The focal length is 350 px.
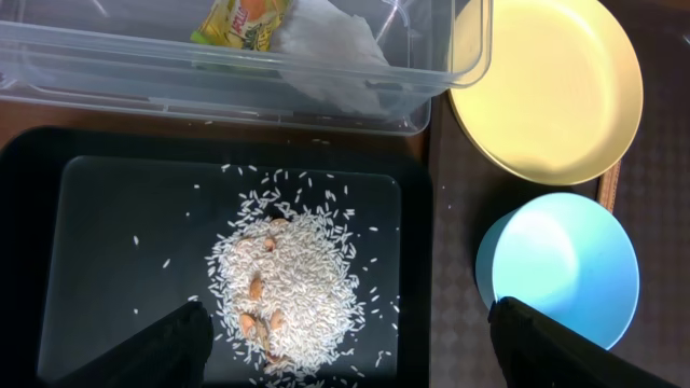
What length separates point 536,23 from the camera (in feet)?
1.044

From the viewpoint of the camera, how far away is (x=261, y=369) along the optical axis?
252mm

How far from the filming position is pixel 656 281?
1.035 ft

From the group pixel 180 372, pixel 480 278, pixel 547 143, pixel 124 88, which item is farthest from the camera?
pixel 547 143

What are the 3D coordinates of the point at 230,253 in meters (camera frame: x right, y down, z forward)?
(-0.086, 0.043, 0.255)

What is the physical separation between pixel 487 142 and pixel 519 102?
0.050 meters

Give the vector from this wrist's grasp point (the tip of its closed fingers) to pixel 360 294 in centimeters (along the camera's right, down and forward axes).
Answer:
(1.1, 4.3, 17.5)

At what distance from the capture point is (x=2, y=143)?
0.793 feet

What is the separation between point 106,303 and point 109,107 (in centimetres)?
13.9

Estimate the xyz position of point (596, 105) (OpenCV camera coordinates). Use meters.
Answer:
(0.227, -0.082, 0.317)

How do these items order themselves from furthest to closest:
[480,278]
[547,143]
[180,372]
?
1. [547,143]
2. [480,278]
3. [180,372]

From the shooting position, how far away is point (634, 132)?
29.8 cm

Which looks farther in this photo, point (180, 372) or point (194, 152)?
point (194, 152)

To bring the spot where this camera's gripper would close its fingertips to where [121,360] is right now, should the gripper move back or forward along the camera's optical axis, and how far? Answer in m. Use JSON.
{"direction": "back", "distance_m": 0.030}

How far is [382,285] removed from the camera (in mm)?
274

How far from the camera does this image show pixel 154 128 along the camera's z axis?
25.6cm

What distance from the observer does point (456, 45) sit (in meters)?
0.224

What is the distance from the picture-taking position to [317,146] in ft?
0.832

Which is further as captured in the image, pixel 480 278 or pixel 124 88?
pixel 480 278

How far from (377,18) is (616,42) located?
0.711 feet

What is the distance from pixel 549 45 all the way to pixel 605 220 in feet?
0.541

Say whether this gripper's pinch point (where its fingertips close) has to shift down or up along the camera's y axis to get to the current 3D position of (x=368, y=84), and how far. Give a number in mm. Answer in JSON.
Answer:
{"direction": "up", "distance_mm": 97}

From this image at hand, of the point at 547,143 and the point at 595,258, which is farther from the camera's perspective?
the point at 547,143

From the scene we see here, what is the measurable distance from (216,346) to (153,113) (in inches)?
6.90

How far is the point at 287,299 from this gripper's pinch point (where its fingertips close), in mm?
171

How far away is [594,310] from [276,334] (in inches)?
9.77

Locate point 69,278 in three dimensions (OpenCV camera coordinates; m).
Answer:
(-0.191, 0.058, 0.238)
